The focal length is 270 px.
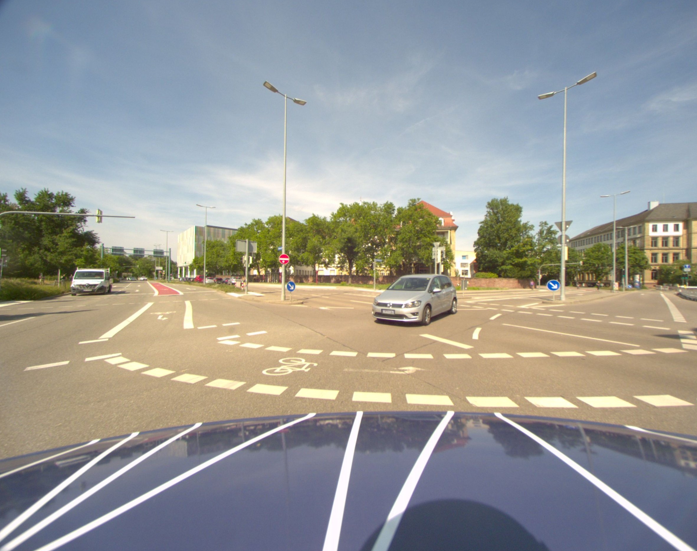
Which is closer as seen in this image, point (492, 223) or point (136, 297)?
point (136, 297)

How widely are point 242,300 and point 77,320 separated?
8111 millimetres

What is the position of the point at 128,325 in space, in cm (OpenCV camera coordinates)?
(-774, 176, 987)

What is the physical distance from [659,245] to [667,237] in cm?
300

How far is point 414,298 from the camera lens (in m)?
8.49

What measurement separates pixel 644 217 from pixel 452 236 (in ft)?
195

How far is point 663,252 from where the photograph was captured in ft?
236

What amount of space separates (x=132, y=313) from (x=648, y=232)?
11322 centimetres

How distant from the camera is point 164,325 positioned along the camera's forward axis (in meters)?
9.57

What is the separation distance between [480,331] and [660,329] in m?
5.37

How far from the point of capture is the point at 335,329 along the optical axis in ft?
27.0

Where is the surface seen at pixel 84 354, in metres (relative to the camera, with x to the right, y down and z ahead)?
(-5.82, 1.75, 6.21)

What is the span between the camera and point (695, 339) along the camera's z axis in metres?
6.33

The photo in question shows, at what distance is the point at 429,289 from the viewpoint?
9.38 metres

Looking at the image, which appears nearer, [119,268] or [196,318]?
[196,318]

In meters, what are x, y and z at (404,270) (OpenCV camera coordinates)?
(13.10, -1.18, 60.73)

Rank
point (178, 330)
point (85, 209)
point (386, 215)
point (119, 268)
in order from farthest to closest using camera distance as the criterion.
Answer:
point (119, 268), point (85, 209), point (386, 215), point (178, 330)

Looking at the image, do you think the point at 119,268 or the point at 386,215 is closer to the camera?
the point at 386,215

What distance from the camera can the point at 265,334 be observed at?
7.81 m

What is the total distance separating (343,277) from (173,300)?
46.6 meters

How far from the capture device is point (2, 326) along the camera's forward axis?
10046 millimetres

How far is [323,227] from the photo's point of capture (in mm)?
63179

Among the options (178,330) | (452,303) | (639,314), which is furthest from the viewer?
(639,314)
